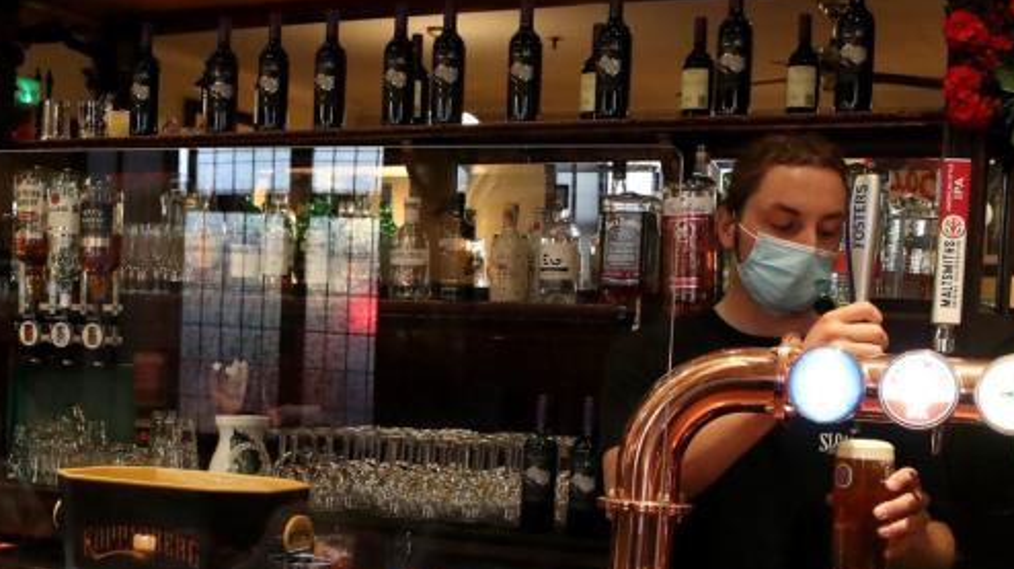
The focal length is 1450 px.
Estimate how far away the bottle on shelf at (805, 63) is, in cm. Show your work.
Edges: (805, 11), (801, 114)
Real size ≈ 27.1 cm
Size in the image = sqrt((805 - 801)^2 + (114 - 11)^2) = 103 px
Depth = focal length * real size / size in the image = 1450 * 27.1 / 103 = 381.5 cm
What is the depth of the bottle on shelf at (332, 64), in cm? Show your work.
Edges: (332, 13), (329, 130)
Real size ≈ 36.6 cm
Size in the image = sqrt((332 - 329)^2 + (130 - 13)^2) = 117 px
Depth = focal length * real size / size in the image = 1450 * 36.6 / 117 = 453.6 cm
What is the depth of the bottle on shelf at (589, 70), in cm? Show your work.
Edges: (592, 25), (587, 118)
Real size ≈ 26.9 cm
Size in the image = sqrt((592 - 587)^2 + (118 - 25)^2) = 93 px
Depth = focal length * real size / size in the image = 1450 * 26.9 / 93 = 419.4 cm
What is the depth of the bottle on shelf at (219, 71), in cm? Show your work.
Edges: (222, 21), (221, 134)
Real size ≈ 36.6 cm
Size in the image = sqrt((222 - 221)^2 + (134 - 21)^2) = 113 px
Depth = focal length * real size / size in the image = 1450 * 36.6 / 113 = 469.6 cm
